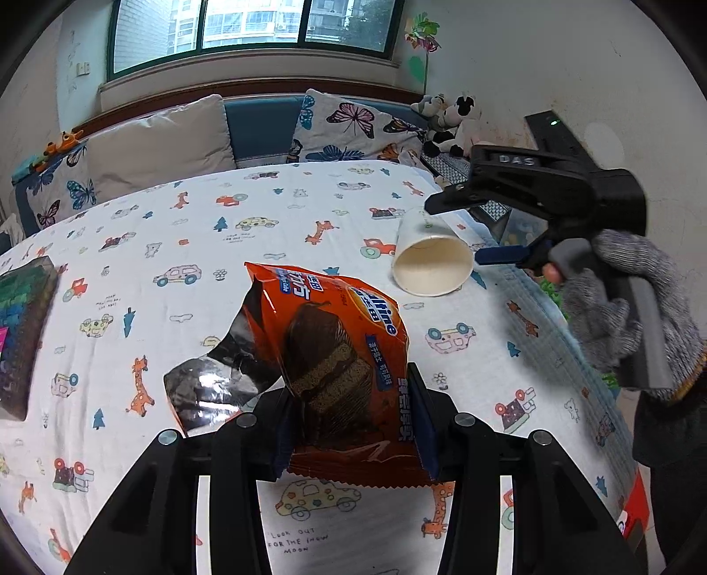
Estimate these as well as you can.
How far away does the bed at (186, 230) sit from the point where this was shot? The bed at (186, 230) appears at a camera distance of 11.0 inches.
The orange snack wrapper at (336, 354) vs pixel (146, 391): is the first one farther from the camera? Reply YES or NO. NO.
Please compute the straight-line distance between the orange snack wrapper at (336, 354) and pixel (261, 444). The orange snack wrapper at (336, 354) and pixel (261, 444) sit about 1.6 inches from each other.
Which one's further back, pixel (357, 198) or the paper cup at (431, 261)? Of pixel (357, 198) and the paper cup at (431, 261), the one sitting further away is pixel (357, 198).
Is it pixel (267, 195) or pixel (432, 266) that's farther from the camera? From the camera's viewpoint, the farther of pixel (267, 195) and pixel (432, 266) is pixel (267, 195).
